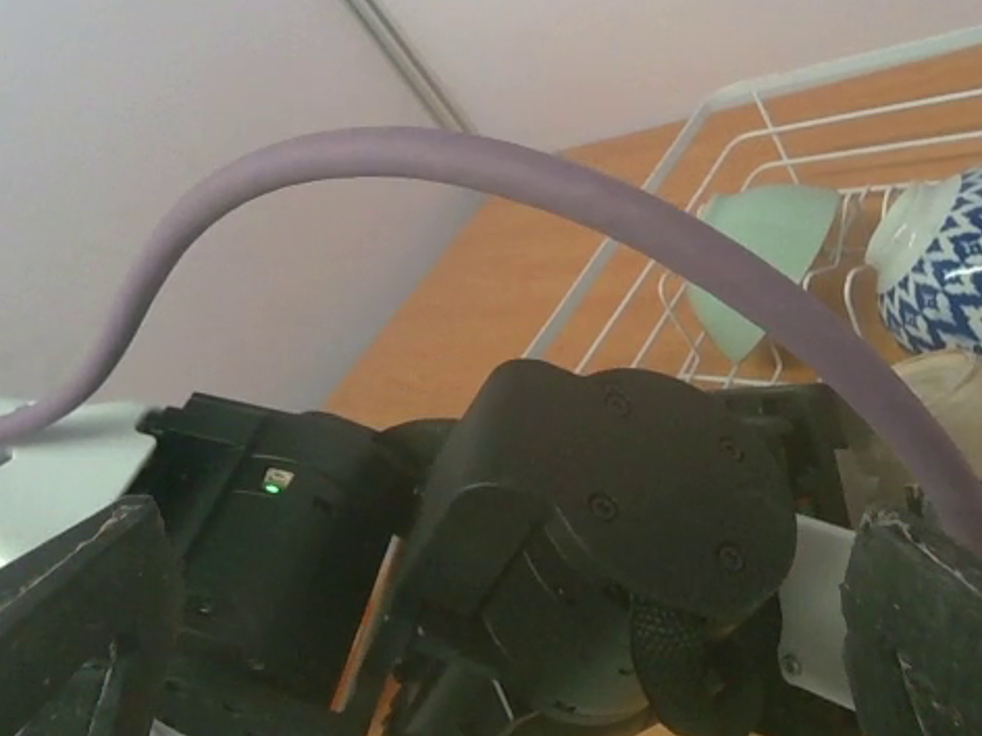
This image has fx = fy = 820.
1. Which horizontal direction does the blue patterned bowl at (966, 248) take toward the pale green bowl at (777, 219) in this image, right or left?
Left
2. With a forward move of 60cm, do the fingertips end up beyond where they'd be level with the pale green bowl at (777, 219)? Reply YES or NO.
YES
